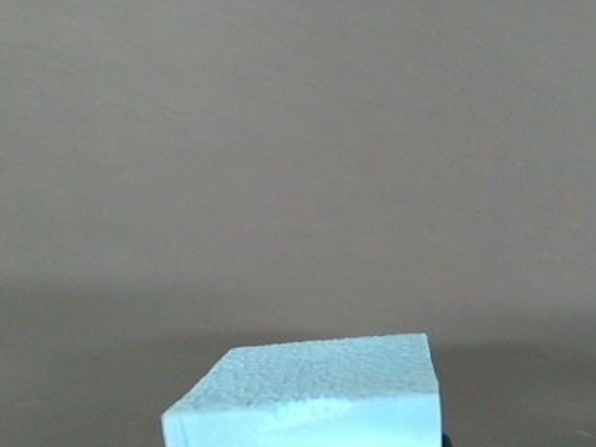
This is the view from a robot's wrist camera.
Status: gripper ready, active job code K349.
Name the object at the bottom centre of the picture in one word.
Block
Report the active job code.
K349
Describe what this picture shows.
A pale blue, block-shaped object with a textured top sits at the bottom of the view against a plain, blurry grey-brown surface.
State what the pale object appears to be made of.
Possibly foam or sponge
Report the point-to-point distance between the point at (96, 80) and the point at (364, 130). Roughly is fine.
5 inches.
